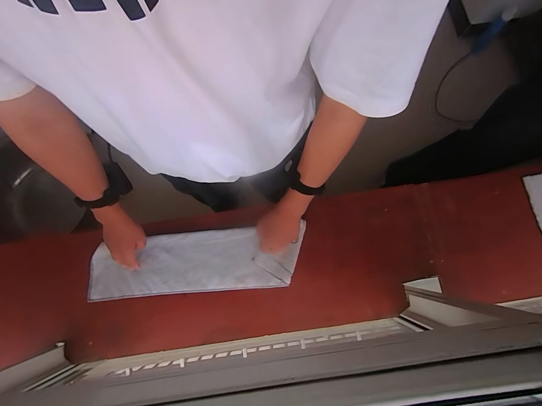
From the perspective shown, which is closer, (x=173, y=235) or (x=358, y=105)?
(x=358, y=105)

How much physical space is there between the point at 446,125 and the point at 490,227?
64.0 centimetres

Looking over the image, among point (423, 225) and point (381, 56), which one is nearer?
point (381, 56)

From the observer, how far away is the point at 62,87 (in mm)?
211

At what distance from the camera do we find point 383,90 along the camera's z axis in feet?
0.799

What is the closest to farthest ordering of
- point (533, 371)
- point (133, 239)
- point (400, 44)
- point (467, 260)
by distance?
point (400, 44) → point (533, 371) → point (133, 239) → point (467, 260)

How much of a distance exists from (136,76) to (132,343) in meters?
0.621

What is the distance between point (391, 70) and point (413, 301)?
0.559 metres

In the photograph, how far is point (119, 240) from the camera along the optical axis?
54.5 cm

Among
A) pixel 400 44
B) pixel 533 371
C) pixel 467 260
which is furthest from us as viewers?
pixel 467 260

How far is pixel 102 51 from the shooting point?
17.9 centimetres

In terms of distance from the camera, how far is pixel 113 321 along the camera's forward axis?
0.608 m

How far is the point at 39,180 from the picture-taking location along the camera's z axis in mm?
1406

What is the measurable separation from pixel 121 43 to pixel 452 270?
74.7 cm

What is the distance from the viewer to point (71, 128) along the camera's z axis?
0.374 meters

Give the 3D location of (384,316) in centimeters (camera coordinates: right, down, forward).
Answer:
(26.4, 26.4, 59.2)

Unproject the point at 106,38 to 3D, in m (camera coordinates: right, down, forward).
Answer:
(-0.111, -0.111, 0.171)

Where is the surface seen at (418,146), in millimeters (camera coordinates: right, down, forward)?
(696, -266, 1196)

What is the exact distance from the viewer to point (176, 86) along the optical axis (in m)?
0.205

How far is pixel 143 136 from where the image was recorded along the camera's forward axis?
10.88 inches

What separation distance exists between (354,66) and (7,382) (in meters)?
0.805

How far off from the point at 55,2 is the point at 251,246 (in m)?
0.544

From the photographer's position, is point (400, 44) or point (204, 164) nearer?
point (400, 44)
